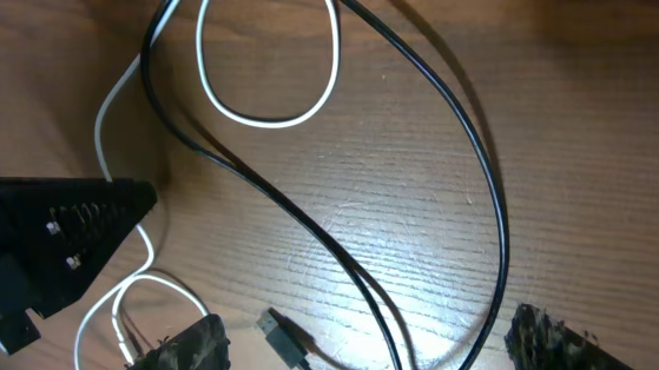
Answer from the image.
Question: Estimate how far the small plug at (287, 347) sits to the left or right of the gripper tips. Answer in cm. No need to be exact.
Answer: Left by 5 cm

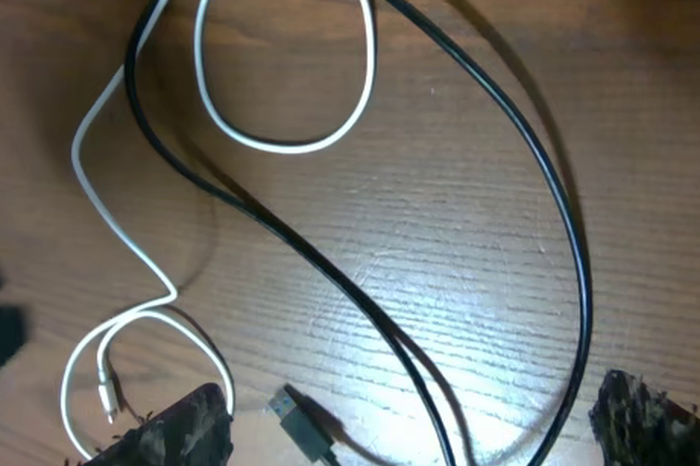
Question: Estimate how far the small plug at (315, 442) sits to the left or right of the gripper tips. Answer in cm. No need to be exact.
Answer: Left by 4 cm

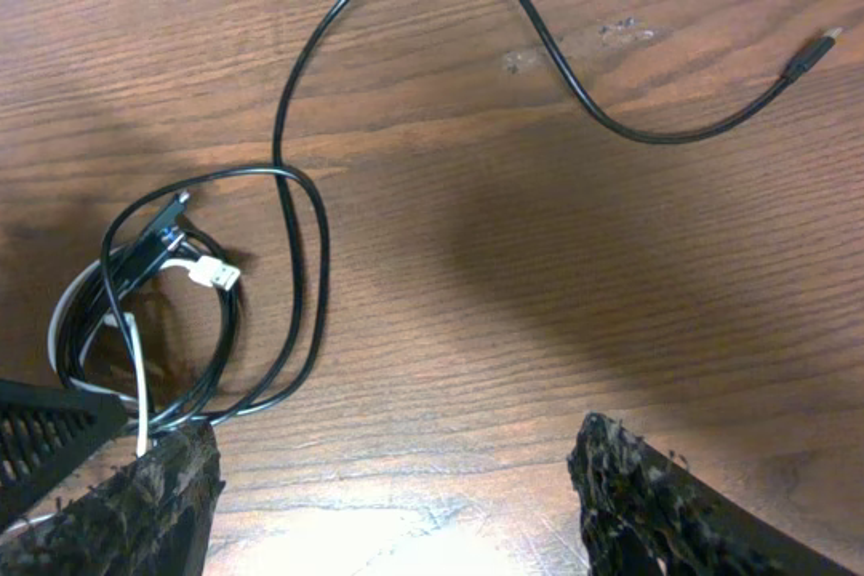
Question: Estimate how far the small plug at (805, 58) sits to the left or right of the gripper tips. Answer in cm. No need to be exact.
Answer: Right by 22 cm

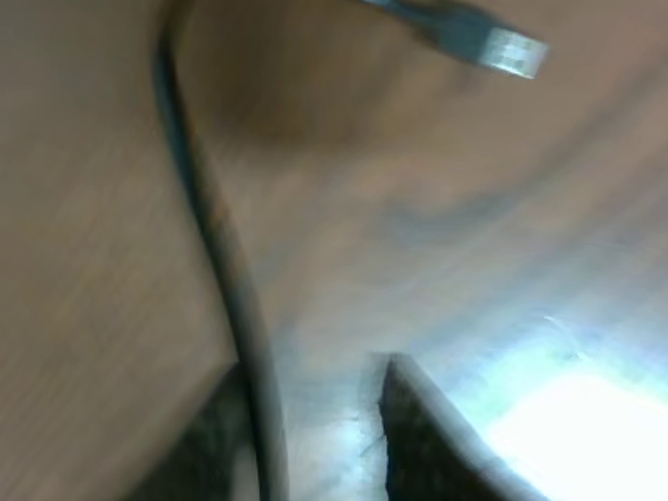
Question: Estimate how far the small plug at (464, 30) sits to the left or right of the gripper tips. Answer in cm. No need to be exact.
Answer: Right by 5 cm

